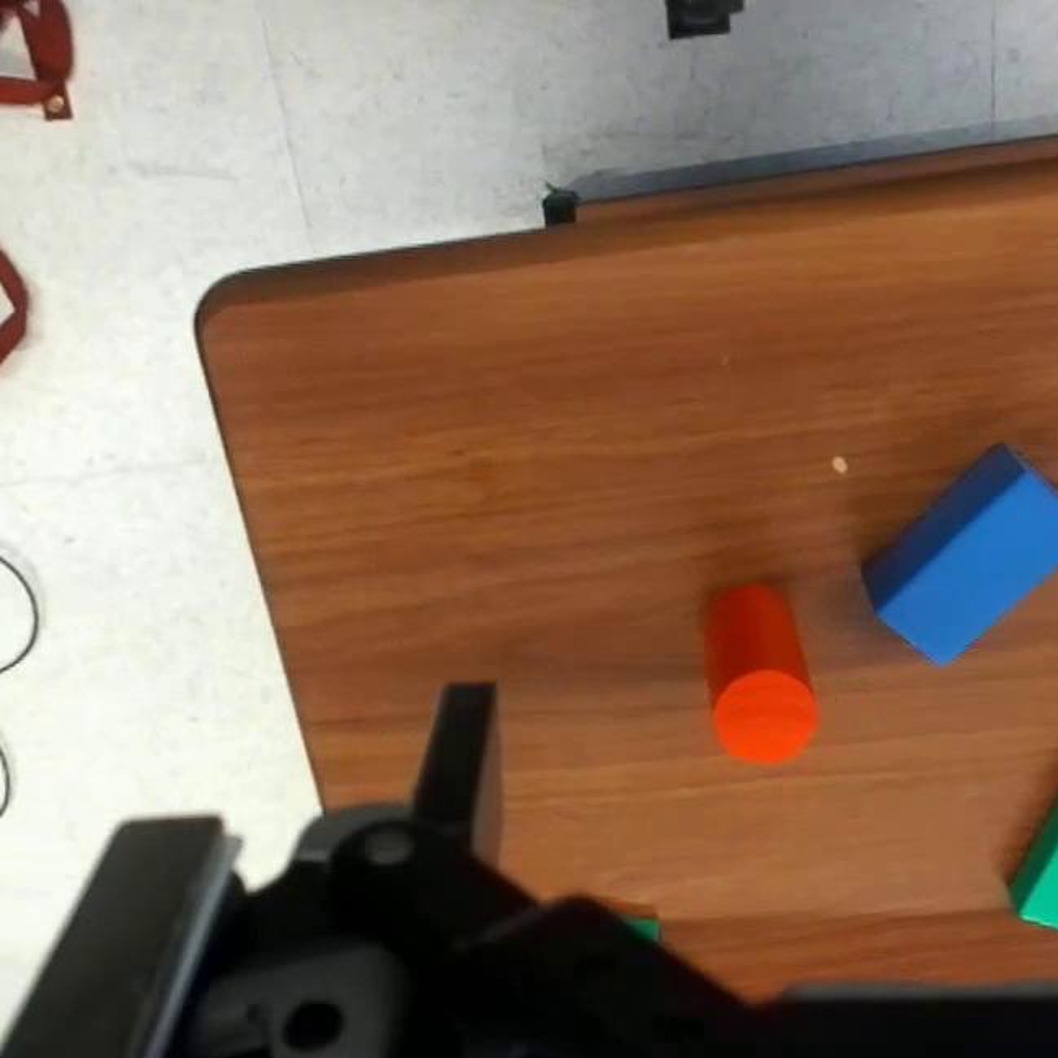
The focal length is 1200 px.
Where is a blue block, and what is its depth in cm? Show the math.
Location: (998, 532)
Edges: (894, 628), (1049, 486)
Size in the image = √((1049 − 894)² + (628 − 486)²) = 210 px
Real size ≈ 6.0 cm
Distance from the camera = focal length × real size / size in the image = 1200 × 6.0 / 210 = 34.3 cm
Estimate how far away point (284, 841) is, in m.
1.387
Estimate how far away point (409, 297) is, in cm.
35.5
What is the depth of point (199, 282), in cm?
111.0
